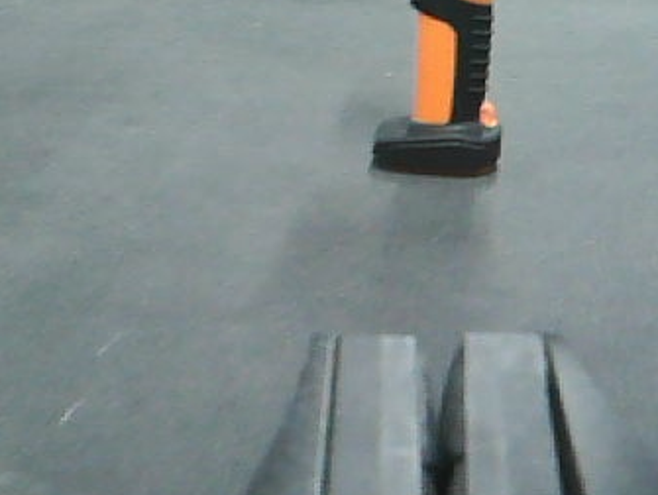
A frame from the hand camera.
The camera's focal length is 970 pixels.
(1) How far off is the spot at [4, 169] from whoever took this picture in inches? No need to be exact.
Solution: 23
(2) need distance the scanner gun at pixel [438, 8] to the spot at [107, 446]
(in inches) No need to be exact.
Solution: 11
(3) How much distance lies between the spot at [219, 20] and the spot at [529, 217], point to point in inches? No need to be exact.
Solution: 18
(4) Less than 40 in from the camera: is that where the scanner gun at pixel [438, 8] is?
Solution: yes
